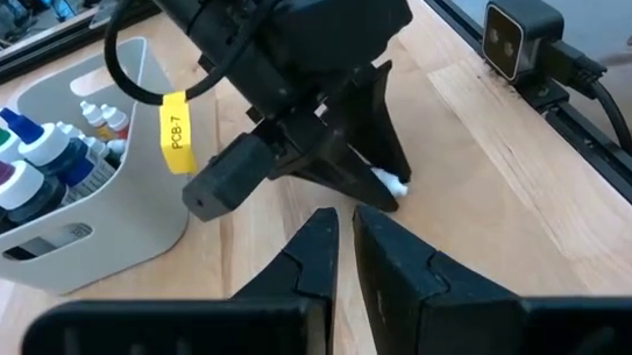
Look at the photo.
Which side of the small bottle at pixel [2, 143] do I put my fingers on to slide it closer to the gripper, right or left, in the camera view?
left
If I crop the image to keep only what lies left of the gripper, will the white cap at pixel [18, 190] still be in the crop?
yes
